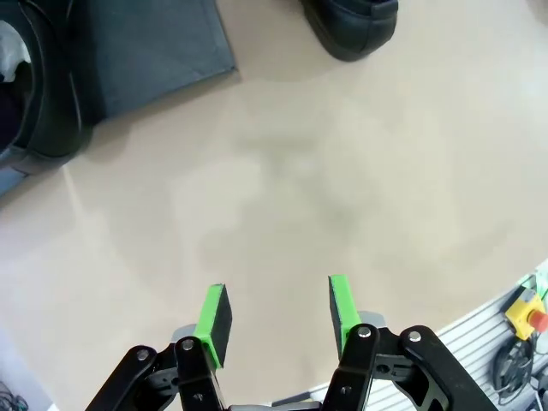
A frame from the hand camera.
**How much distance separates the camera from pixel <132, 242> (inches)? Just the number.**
12.3

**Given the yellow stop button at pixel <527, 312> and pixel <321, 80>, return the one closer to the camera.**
pixel <321, 80>

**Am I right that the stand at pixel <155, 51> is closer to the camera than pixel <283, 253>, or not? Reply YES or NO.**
YES

